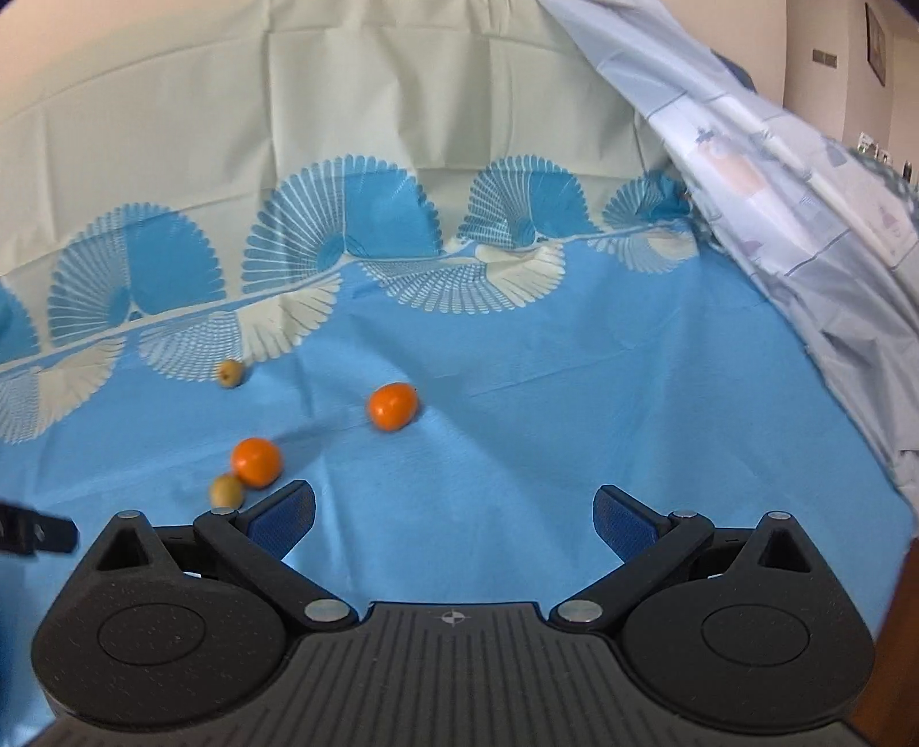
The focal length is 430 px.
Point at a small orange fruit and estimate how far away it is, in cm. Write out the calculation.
Location: (394, 403)
Opposite edges: (371, 419), (416, 393)
Size in pixels = sqrt((416 - 371)**2 + (419 - 393)**2) = 52 px
Real size ~ 4.0 cm
Depth = focal length * real size / size in pixels = 430 * 4.0 / 52 = 33.1 cm
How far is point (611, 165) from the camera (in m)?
0.636
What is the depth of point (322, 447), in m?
0.315
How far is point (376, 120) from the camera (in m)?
0.459
